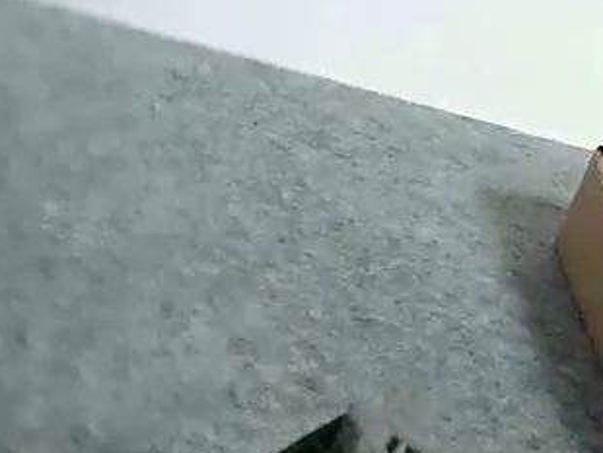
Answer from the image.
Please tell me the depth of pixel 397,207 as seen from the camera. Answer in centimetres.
Roughly 38.2 cm.
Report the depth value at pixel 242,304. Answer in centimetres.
About 30.9 cm from the camera.
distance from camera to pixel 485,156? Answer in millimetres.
It's about 438 mm away.
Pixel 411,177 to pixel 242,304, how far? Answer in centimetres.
Straight line: 12.9 cm.
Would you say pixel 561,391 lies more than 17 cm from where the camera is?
yes
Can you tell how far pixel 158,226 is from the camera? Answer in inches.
13.1 in.
